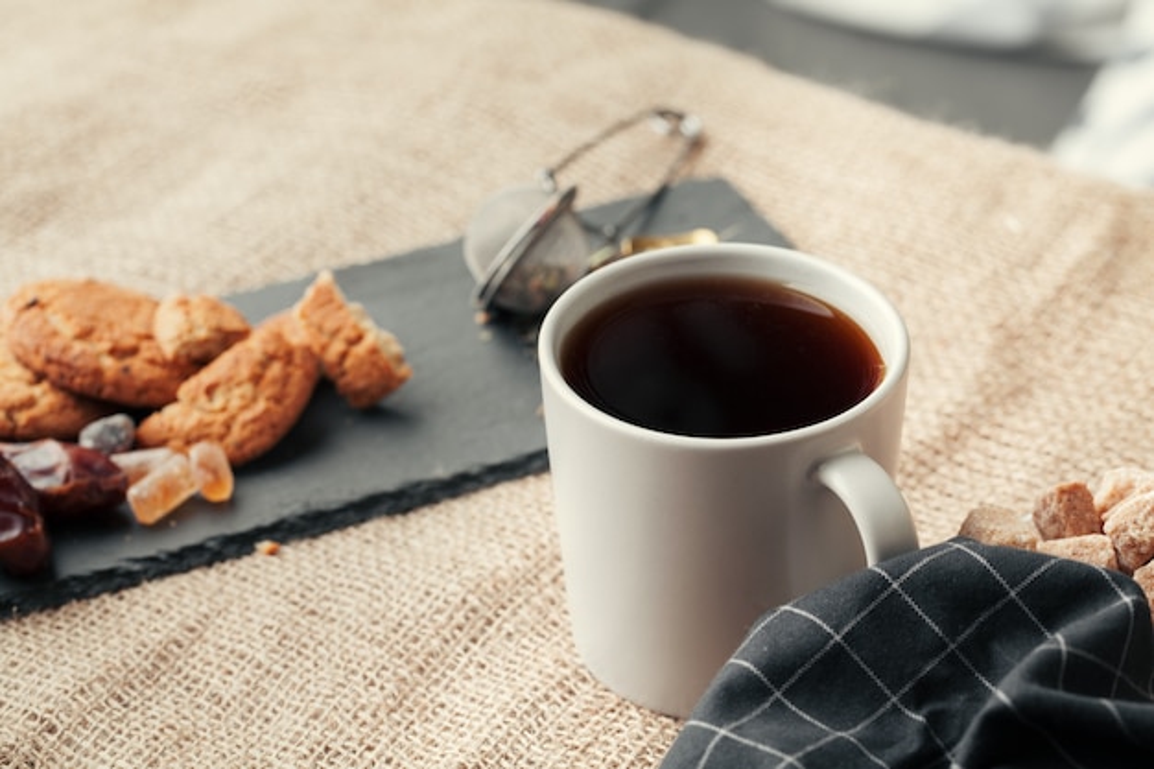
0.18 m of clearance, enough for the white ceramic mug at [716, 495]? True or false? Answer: true
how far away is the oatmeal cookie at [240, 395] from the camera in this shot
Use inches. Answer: approximately 24.4 in
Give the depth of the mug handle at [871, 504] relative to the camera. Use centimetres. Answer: approximately 45.0 cm
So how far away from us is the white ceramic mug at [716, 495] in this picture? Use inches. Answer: approximately 18.0 in
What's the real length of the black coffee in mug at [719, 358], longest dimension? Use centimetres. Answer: approximately 7.4 cm
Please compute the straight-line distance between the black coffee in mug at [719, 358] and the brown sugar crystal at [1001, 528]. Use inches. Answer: approximately 3.2 in
